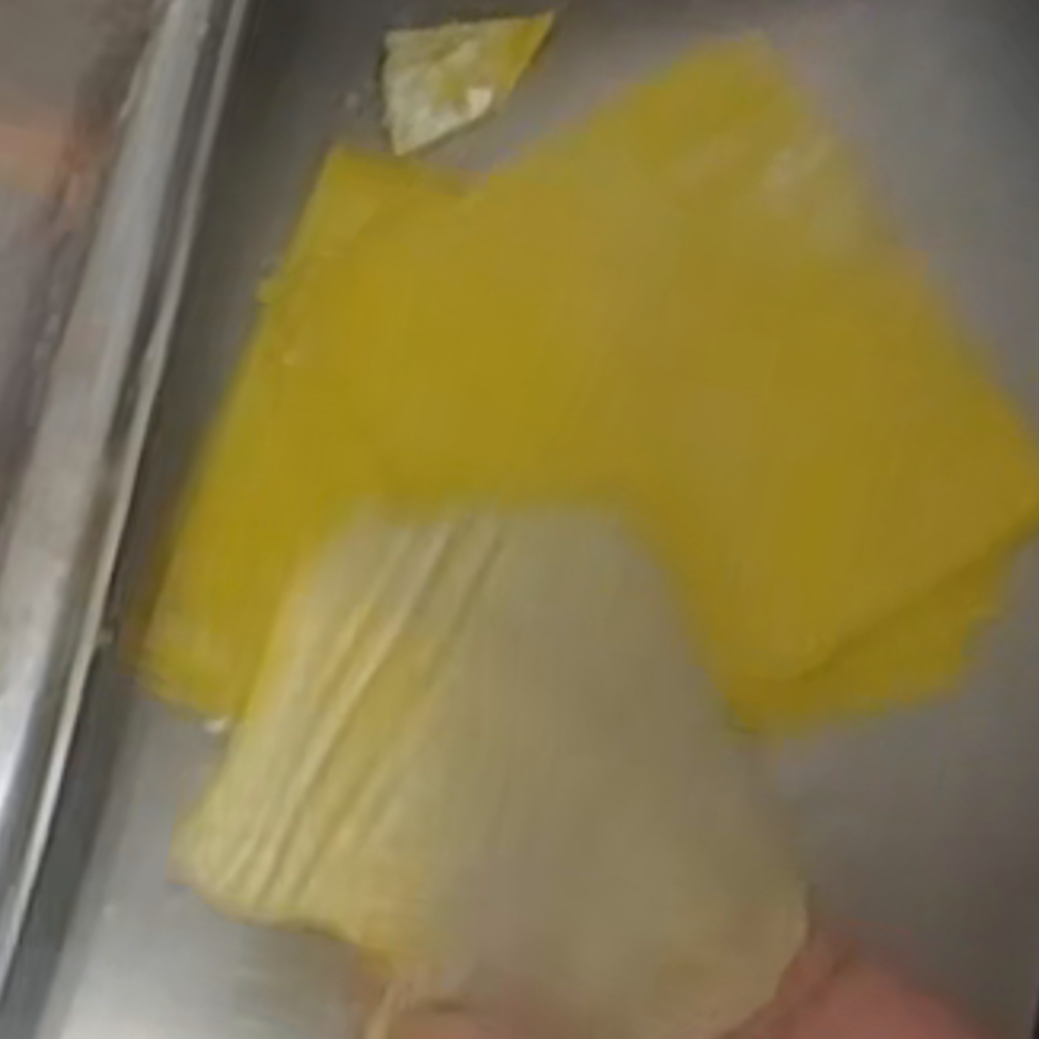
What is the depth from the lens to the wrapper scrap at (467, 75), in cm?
39.4
